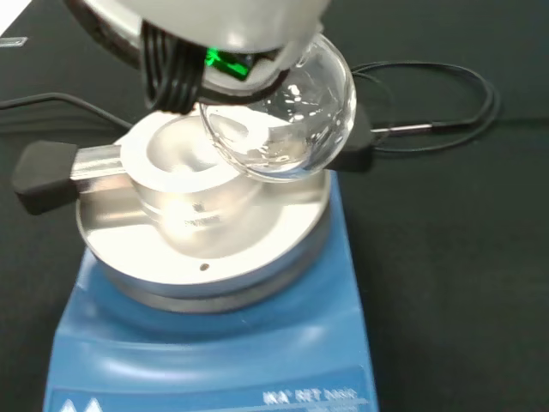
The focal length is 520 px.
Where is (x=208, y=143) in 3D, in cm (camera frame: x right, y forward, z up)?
(-3.7, 28.4, 3.4)

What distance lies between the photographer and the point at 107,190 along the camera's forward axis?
29.0cm

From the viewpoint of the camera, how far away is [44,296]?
0.362m

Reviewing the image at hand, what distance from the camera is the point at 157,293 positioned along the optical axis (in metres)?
0.264

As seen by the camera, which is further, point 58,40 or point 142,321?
point 58,40

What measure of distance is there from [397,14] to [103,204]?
18.03 inches

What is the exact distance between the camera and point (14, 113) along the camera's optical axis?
0.524 m

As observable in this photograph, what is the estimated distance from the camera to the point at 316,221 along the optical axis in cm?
27.3

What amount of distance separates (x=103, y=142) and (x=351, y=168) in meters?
0.289

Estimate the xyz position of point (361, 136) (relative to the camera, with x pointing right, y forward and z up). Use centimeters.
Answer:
(4.4, 27.1, 3.6)

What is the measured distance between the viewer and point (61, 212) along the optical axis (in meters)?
0.420

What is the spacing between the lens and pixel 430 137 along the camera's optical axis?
17.85 inches

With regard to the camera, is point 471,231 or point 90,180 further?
point 471,231

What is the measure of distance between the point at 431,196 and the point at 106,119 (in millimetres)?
309

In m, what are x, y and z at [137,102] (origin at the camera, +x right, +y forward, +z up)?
(-0.139, 0.524, 0.104)

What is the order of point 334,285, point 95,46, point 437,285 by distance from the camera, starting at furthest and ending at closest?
1. point 95,46
2. point 437,285
3. point 334,285

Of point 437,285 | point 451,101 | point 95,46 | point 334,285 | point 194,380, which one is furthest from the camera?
point 95,46

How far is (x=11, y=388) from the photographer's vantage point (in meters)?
0.316

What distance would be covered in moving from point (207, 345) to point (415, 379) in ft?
0.406

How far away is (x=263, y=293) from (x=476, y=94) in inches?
13.00

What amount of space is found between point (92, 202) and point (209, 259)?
3.19 inches

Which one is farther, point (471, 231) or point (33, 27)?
point (33, 27)

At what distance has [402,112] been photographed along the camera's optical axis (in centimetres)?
48.2
